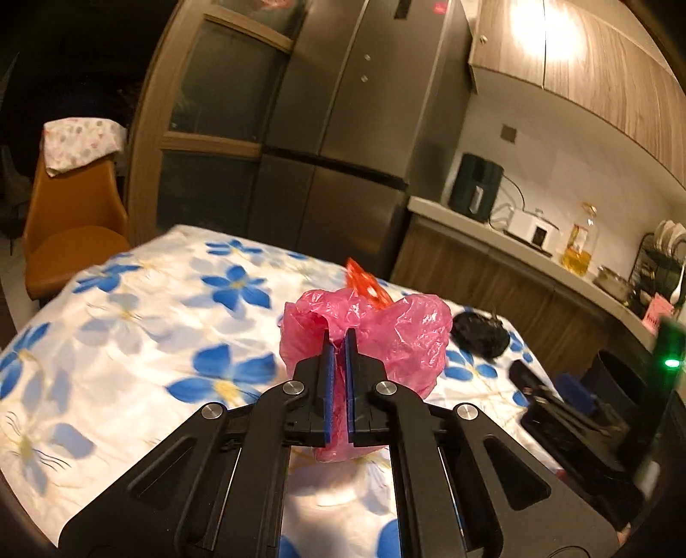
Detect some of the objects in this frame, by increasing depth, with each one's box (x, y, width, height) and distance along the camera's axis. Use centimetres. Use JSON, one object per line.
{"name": "red plastic bag", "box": [346, 258, 47, 51], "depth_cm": 30.8}
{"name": "gray refrigerator", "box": [247, 0, 224, 278], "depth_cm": 79.4}
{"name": "black air fryer", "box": [448, 153, 55, 70], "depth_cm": 101.4}

